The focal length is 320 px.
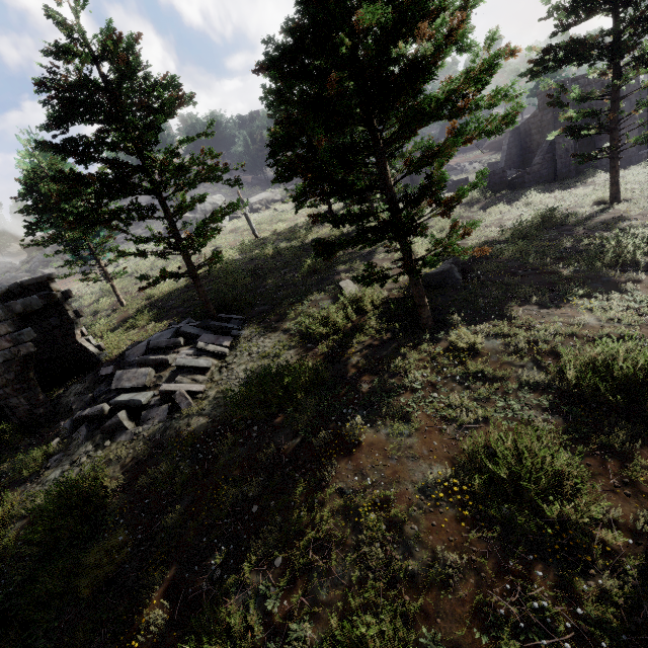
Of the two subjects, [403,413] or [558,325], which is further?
[558,325]

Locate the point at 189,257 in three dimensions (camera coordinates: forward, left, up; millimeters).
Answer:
(13094, 5422, 2680)

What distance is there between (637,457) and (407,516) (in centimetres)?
362

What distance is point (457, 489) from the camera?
4898 mm

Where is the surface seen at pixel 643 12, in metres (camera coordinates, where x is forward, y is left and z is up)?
(11.80, -11.64, 11.34)

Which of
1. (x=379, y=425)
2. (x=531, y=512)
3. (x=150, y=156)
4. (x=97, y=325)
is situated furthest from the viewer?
(x=97, y=325)

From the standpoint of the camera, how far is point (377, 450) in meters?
6.02

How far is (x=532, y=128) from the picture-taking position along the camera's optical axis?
96.6ft

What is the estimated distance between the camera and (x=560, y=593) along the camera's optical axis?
372 centimetres

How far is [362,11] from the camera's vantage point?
4820 millimetres

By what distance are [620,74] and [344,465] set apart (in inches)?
699

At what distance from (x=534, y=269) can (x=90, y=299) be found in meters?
28.4

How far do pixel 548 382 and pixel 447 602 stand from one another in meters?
4.59

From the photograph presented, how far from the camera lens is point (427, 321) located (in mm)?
8867

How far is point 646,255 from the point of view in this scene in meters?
10.1

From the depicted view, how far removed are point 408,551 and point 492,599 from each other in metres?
1.08

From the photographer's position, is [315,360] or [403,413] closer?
[403,413]

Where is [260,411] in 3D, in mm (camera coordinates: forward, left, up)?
(7695, 1503, -2080)

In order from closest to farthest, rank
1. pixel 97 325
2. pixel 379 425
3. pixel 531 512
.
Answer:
pixel 531 512 → pixel 379 425 → pixel 97 325

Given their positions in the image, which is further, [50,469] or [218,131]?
[218,131]

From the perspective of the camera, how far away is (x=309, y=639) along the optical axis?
4.10 meters

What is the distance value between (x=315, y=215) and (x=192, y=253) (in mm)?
6229

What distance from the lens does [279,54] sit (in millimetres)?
6992
